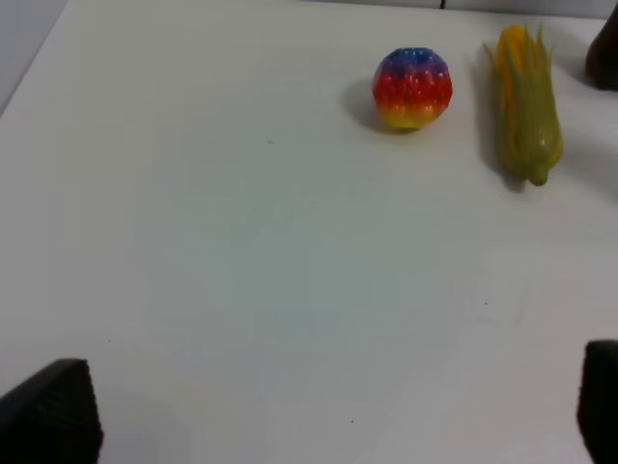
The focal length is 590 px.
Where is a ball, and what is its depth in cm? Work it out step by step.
Pixel: (412, 89)
Endpoints: (412, 47), (412, 130)
Span in the image = 130 - 47 = 83 px
Real span ~ 6.9 cm
Distance = focal length * real span / span in the image = 590 * 6.9 / 83 = 49.0 cm
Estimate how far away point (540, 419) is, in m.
0.359
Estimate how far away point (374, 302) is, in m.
0.409
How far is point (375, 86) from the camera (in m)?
0.513
